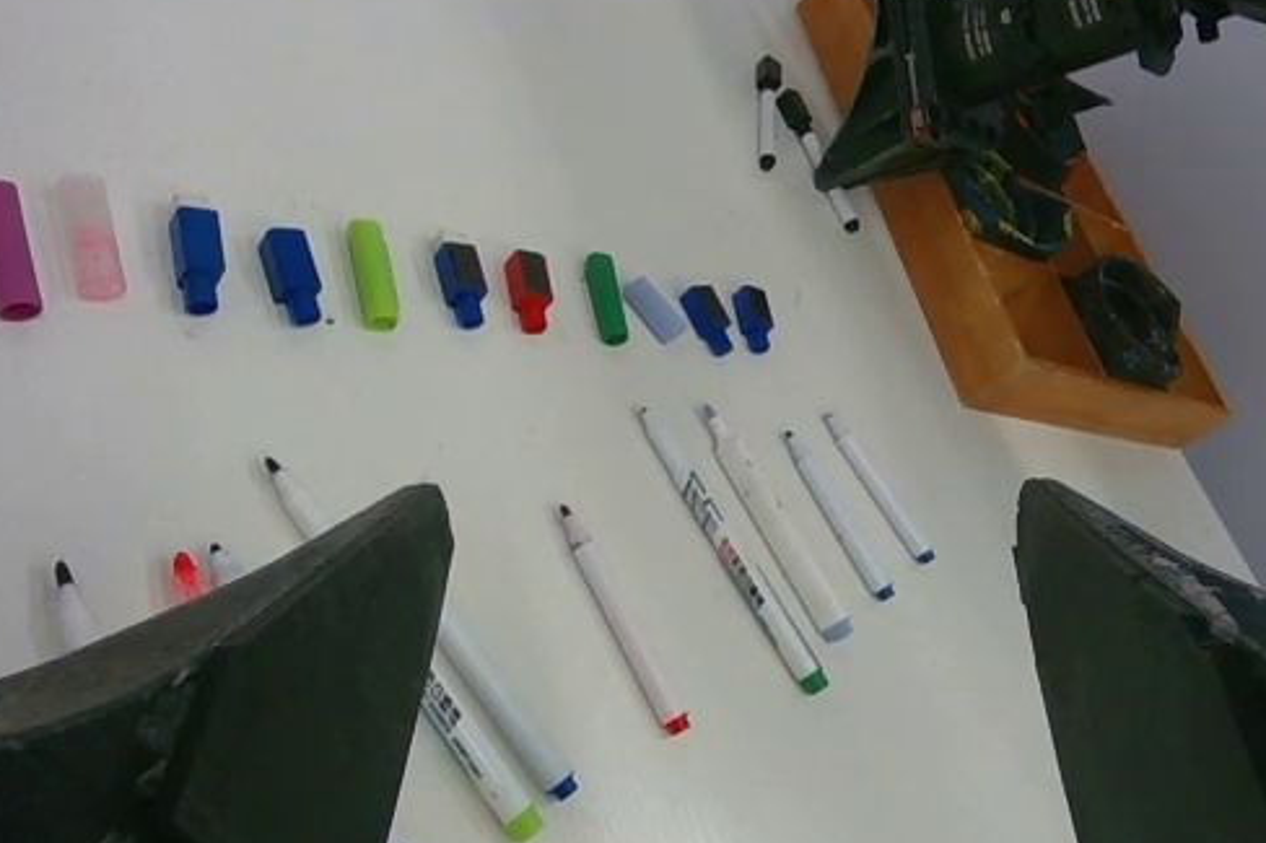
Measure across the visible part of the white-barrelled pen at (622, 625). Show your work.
Physical size ≈ 8.6 cm
Edge pixels: (561, 510), (679, 732)
Apparent size = √((679 − 561)² + (732 − 510)²) = 251 px
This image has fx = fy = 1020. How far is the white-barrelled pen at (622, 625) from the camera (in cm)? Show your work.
Distance = focal length × physical size / apparent size = 1020 × 8.6 / 251 = 34.9 cm
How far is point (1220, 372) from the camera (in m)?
0.80
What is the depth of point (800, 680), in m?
0.39
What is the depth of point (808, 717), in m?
0.38
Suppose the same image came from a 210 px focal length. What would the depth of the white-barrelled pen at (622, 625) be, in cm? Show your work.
Distance = focal length × physical size / apparent size = 210 × 8.6 / 251 = 7.2 cm
